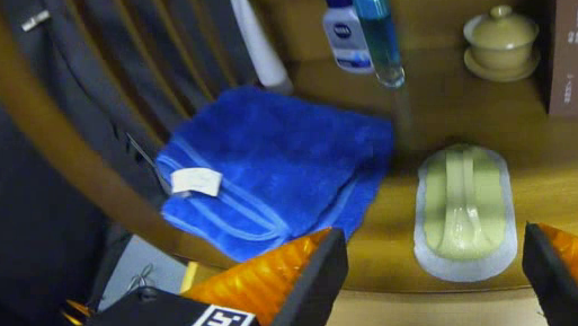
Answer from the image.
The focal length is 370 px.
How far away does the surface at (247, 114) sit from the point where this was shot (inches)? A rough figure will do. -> about 14 in
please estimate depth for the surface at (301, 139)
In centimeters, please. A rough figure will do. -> about 31 cm
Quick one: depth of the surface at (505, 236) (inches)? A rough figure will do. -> about 8 in
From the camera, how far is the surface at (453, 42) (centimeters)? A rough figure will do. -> about 41 cm
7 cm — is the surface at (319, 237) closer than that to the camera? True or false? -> false
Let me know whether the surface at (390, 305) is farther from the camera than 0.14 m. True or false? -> true
